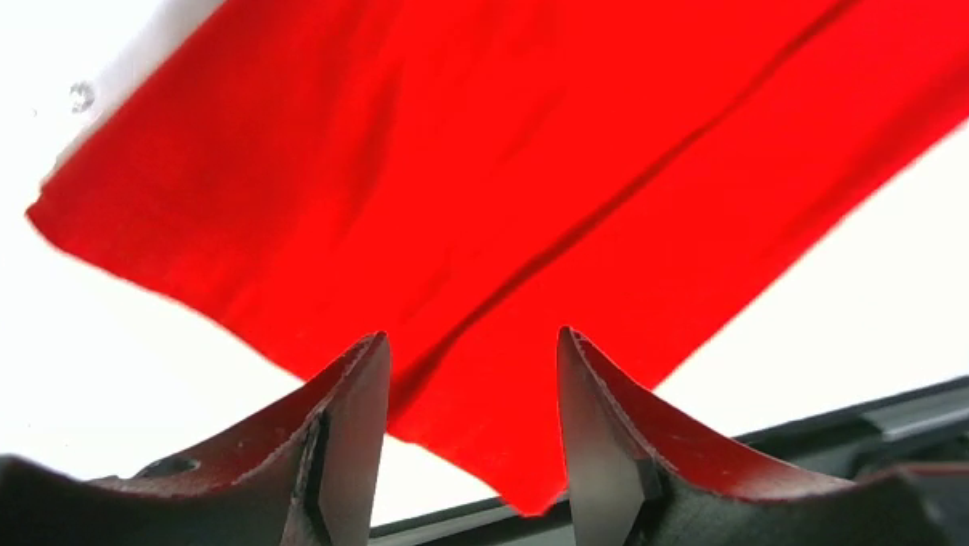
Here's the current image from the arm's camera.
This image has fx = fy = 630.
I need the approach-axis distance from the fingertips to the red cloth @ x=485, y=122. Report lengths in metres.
Measured along the approach axis, the fingertips are short of the red cloth @ x=485, y=122 by 0.078 m.
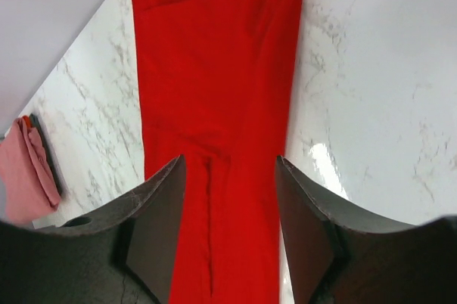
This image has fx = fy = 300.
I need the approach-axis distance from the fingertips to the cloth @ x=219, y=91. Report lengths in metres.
Measured along the approach axis, the fingertips are short of the cloth @ x=219, y=91 by 0.166 m.
